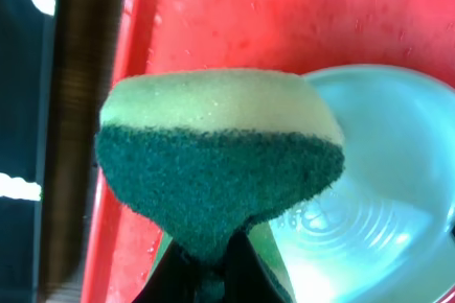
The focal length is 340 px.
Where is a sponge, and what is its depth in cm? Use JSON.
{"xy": [220, 138], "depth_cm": 6.8}
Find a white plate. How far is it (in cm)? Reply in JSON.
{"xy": [371, 253], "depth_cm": 21.4}
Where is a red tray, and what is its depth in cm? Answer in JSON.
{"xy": [299, 2], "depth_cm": 16.6}
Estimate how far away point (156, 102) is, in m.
0.073
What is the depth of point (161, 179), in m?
0.070
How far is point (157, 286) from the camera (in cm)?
6.4
